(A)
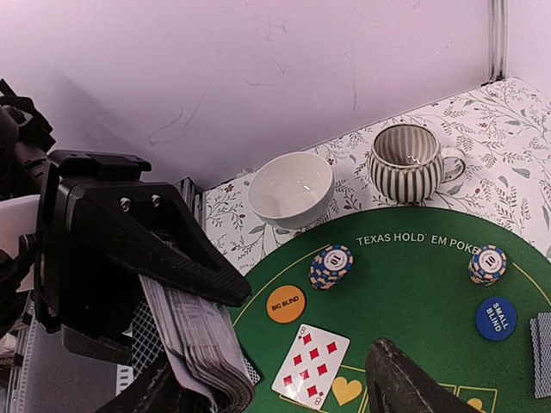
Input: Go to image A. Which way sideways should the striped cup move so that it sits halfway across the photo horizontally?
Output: left
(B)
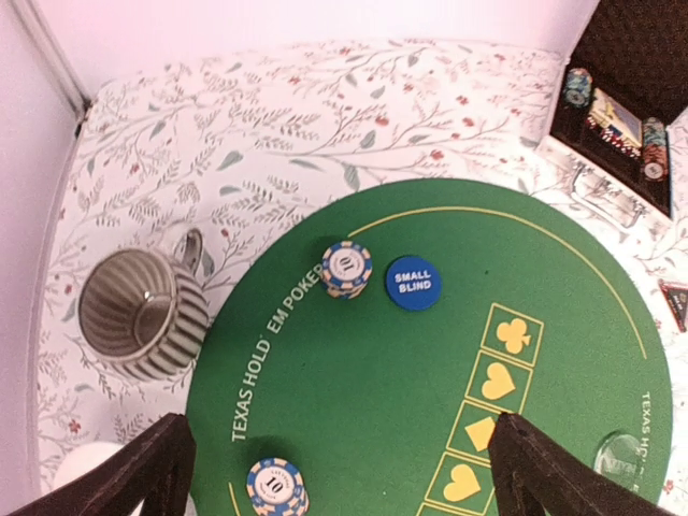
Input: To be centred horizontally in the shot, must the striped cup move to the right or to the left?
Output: right
